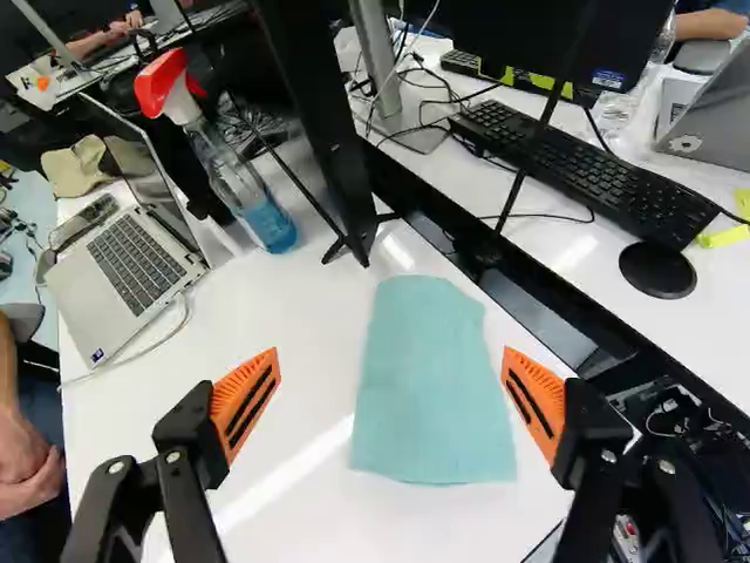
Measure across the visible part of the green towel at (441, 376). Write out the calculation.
Real size ≈ 23.1 cm
Edge pixels: (429, 486), (452, 284)
Size in pixels = √((452 - 429)² + (486 - 284)²) = 203 px
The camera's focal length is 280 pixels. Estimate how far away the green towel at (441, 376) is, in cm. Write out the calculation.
Depth = focal length × real size / size in pixels = 280 × 23.1 / 203 = 31.9 cm
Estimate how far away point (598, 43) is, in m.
0.324
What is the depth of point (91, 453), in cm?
36.1
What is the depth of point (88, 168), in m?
0.702
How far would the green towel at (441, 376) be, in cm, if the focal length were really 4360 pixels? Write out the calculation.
Depth = focal length × real size / size in pixels = 4360 × 23.1 / 203 = 496.1 cm
